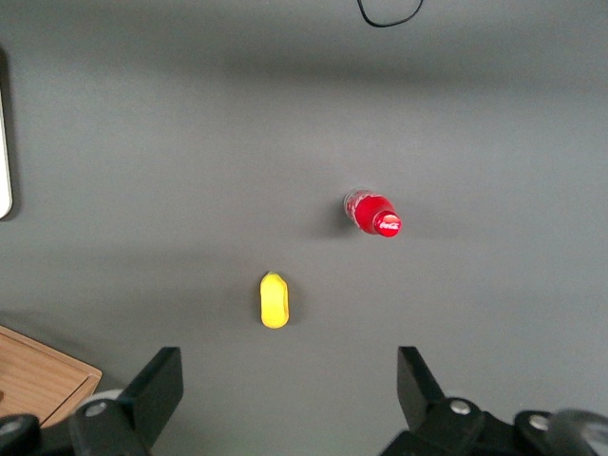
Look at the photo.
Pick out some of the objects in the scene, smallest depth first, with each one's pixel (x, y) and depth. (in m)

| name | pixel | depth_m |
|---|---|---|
| red soda bottle | [371, 212] | 0.468 |
| yellow object | [274, 290] | 0.573 |

